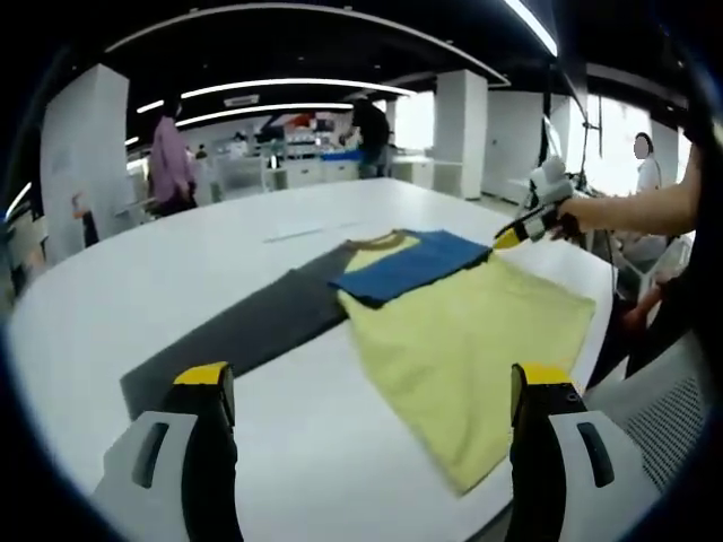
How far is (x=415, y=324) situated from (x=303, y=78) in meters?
5.56

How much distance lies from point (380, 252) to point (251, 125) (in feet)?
21.48

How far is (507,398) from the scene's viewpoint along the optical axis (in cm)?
17.9

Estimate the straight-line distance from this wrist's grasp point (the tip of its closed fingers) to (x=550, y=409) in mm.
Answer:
96

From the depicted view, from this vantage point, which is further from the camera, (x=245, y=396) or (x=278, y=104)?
(x=278, y=104)

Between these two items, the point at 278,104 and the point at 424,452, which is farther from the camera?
the point at 278,104

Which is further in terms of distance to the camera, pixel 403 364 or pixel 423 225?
pixel 423 225

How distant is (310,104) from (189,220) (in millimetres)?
6290

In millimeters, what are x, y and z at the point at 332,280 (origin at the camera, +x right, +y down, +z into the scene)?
(-58, 22, 353)

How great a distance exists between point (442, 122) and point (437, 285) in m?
4.82

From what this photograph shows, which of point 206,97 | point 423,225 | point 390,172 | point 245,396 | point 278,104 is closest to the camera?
point 245,396

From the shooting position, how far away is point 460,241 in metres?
0.48

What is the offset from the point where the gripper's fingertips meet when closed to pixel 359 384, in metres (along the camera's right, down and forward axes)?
(-0.009, 0.061, 0.081)

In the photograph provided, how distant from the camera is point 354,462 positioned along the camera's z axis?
136 mm

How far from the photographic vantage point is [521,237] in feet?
1.15

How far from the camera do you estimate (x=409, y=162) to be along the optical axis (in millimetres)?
2811

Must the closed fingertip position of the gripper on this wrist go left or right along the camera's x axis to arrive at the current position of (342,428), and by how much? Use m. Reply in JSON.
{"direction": "left", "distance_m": 0.021}

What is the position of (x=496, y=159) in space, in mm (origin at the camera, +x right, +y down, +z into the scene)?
(2668, -2260, 4272)

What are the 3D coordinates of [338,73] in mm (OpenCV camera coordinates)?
(-738, -4233, 4015)

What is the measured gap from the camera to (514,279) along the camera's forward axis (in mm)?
364

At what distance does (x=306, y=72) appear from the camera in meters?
3.74

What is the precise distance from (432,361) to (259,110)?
6.87 m

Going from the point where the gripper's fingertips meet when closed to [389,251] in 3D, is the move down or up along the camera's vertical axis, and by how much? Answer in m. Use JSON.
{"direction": "up", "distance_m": 0.077}

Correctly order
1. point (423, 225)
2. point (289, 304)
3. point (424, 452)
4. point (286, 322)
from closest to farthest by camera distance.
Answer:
point (424, 452) < point (286, 322) < point (289, 304) < point (423, 225)

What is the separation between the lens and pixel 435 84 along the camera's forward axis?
4.17 meters

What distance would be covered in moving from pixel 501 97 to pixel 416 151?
2405mm

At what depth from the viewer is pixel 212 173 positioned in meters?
1.79
